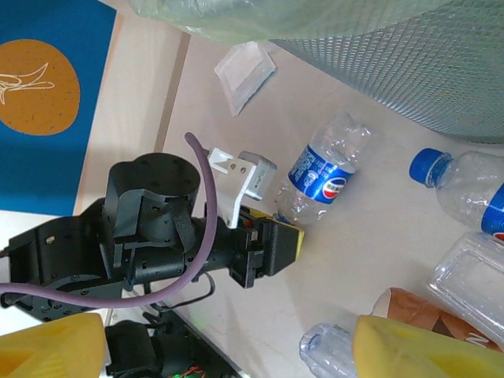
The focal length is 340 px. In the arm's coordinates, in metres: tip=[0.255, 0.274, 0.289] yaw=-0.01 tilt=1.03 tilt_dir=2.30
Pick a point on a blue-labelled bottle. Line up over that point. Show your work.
Blue-labelled bottle: at (321, 174)
Spot straight below the gripper: (463, 304)
Offset right in the image ≈ -0.107 m
Offset up in the image ≈ 0.121 m
Image right, in the arm's axes = (cos(yaw), sin(yaw)) = (cos(-0.01), sin(-0.01)) = (1.000, -0.010)
Image up, in the arm's axes = (-sin(yaw), cos(yaw)) = (0.010, 1.000)
Move = offset right · image right + offset up · image up = -0.107 · (1.000, -0.010) + 0.121 · (0.010, 1.000) = (-0.106, 0.122) m
Goal = tip + move = (0.255, 0.274) + (-0.106, 0.122) = (0.149, 0.396) m
Distance to move = √((-0.106)² + 0.122²) = 0.162 m
Lined up to begin with (within 0.02 m)? 0.162 ≥ 0.02, so no
